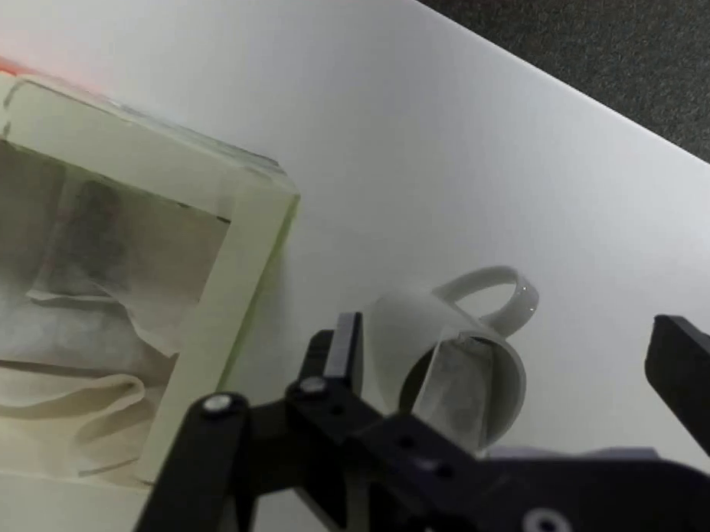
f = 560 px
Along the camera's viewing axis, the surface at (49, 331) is 10.2 inches out.
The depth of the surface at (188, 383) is 8.5 inches.
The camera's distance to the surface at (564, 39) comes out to 53.8 inches.
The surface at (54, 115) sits 7.2 inches from the camera.
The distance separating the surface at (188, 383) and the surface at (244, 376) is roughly 5.6 inches.
